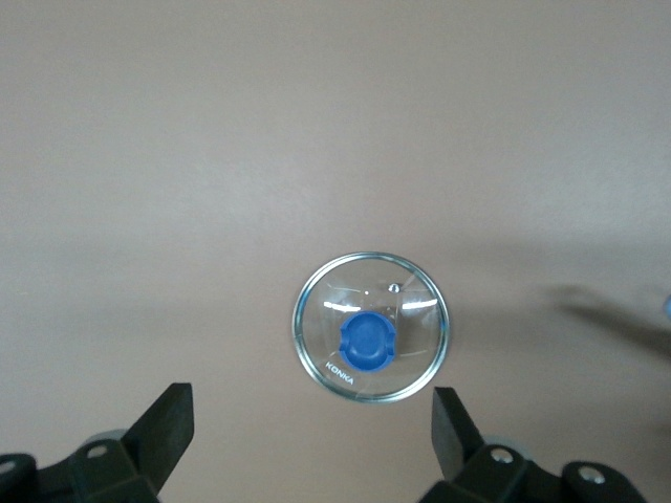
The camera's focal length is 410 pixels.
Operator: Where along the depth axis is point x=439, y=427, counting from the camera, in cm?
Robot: 14.0 cm
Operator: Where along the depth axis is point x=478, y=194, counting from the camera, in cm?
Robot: 43.3 cm
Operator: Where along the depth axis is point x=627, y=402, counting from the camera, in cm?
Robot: 43.3 cm
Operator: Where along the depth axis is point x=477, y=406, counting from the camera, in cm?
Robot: 45.1 cm
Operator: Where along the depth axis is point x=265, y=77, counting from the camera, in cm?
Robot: 44.7 cm
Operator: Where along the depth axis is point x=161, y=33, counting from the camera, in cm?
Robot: 45.5 cm
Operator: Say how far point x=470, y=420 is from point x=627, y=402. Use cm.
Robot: 42.3 cm
